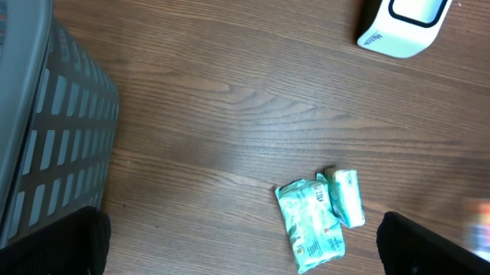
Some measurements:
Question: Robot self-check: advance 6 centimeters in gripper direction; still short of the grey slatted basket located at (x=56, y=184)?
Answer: yes

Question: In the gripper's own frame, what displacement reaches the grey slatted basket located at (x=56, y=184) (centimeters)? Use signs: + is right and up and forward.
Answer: -13.4, -5.7, 9.3

